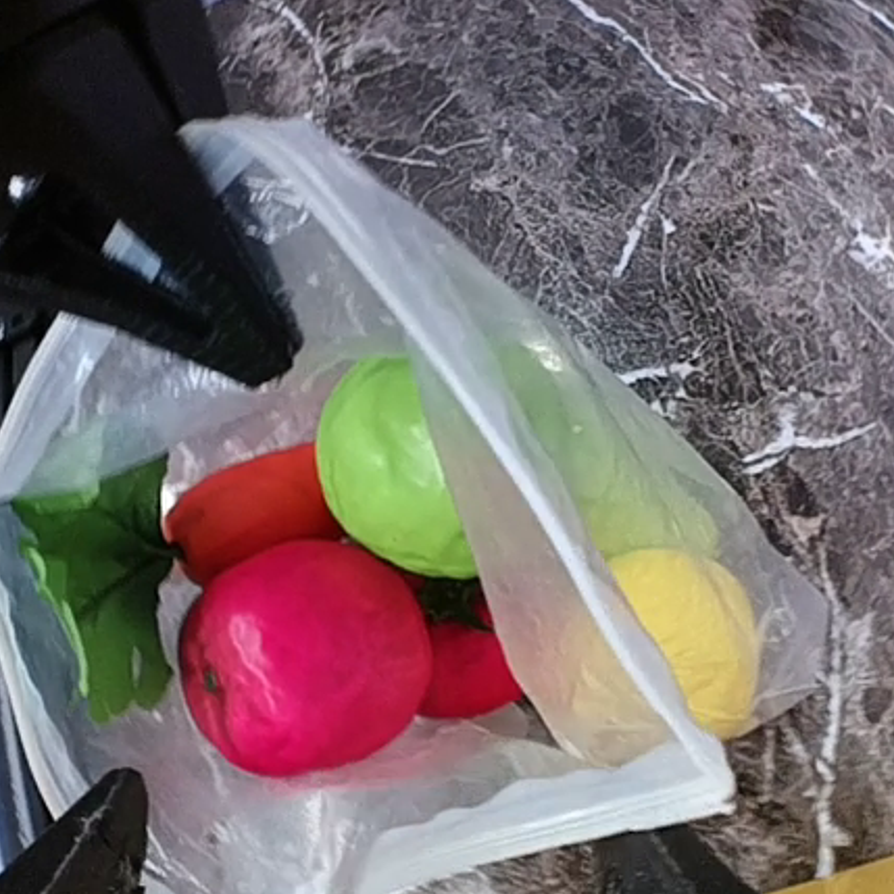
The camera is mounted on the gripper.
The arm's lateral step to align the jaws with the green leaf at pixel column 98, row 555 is 74 mm left.
